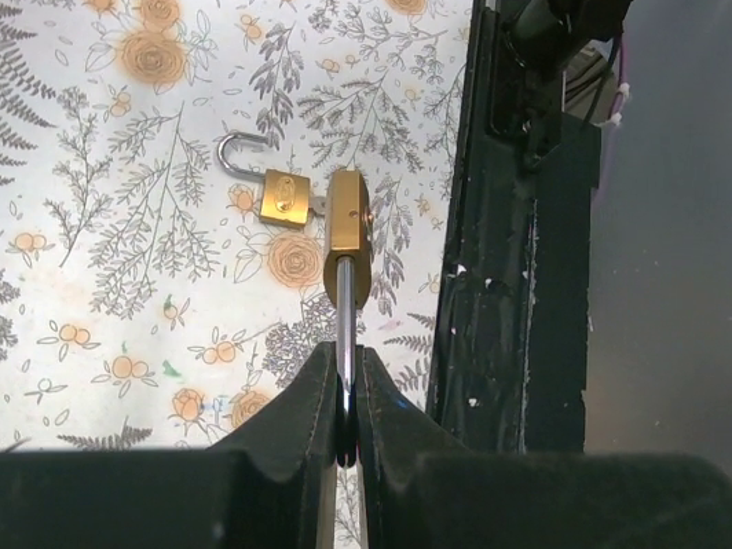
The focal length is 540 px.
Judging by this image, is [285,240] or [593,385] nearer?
[285,240]

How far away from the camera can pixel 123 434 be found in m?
0.30

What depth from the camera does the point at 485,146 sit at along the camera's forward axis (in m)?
0.45

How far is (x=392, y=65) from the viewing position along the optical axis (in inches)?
17.32

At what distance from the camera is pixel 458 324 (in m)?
0.40

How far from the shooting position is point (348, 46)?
43.1 centimetres

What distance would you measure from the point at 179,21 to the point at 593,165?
1.180ft

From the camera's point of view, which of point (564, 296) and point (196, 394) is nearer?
point (196, 394)

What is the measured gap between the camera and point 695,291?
0.49m

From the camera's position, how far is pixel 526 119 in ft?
1.52

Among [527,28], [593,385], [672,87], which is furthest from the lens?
[672,87]

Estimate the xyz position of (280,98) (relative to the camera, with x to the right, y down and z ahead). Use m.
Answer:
(-0.063, -0.129, 0.397)

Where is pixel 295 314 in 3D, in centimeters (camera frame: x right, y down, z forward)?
(-4.7, 2.6, 35.6)

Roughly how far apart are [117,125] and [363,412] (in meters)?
0.33

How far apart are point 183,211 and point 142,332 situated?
83 millimetres

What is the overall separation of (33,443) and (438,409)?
0.25 meters

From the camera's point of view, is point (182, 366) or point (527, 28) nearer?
point (182, 366)

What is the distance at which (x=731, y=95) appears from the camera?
1.922 feet

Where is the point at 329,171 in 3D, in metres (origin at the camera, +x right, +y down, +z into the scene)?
(-0.027, -0.075, 0.394)

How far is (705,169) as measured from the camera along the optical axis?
1.768 feet

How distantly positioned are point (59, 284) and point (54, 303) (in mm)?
12

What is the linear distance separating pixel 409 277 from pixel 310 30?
207 millimetres

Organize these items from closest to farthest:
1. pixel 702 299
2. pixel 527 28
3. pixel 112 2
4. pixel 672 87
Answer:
pixel 112 2, pixel 527 28, pixel 702 299, pixel 672 87
